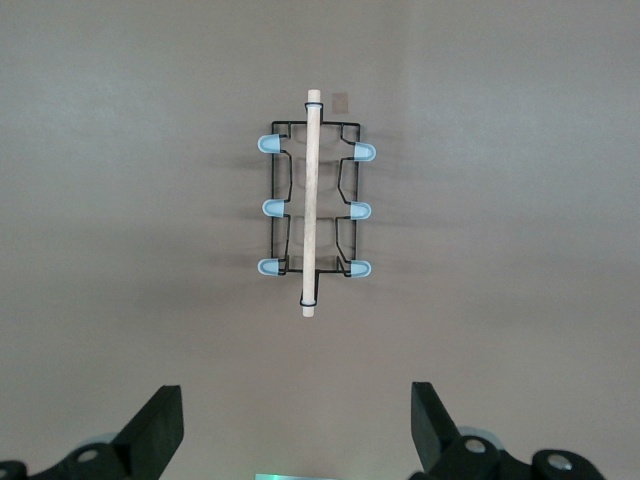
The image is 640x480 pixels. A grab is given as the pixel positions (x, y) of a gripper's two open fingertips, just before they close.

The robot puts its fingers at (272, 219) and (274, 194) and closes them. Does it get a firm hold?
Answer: Yes

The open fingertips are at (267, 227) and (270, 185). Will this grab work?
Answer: Yes

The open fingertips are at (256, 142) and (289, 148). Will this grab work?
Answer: Yes

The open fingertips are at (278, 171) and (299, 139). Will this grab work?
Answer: No

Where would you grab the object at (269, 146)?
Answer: [[262, 161], [282, 127]]

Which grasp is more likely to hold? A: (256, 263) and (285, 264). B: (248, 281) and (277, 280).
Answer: A

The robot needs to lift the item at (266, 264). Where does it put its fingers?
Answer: [[269, 250], [272, 276]]

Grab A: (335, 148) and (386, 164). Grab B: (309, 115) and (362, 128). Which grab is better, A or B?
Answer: A

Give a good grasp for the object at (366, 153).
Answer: [[344, 152], [379, 154]]

